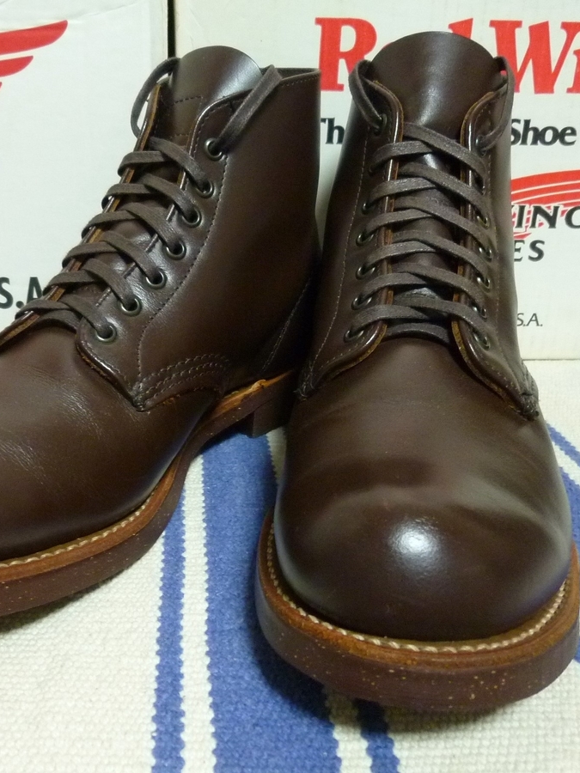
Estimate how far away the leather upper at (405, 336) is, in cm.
28.9
